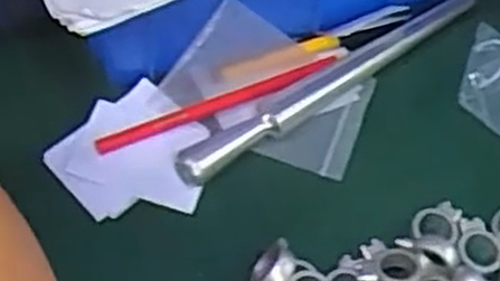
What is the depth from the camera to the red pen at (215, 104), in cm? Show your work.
Edge pixels: (94, 147), (337, 58)
Physical span across the line of sight ~ 15.8 cm
Span in the image = sqrt((337 - 94)**2 + (147 - 58)**2) = 259 px
Focal length ~ 860 px
Depth = focal length * physical span / span in the image = 860 * 15.8 / 259 = 52.5 cm
